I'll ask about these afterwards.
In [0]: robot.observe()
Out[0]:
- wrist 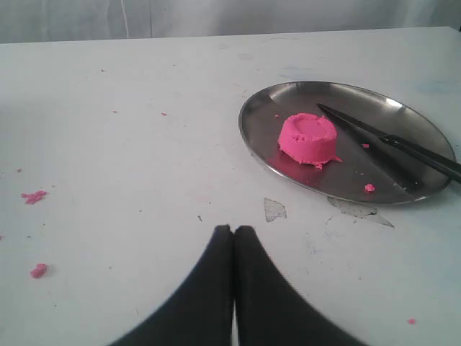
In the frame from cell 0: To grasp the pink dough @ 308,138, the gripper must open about 64 mm.
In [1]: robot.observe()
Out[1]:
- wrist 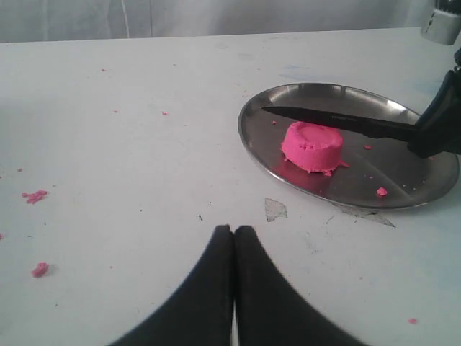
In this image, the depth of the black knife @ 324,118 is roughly 378 mm.
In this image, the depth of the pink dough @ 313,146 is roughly 378 mm.
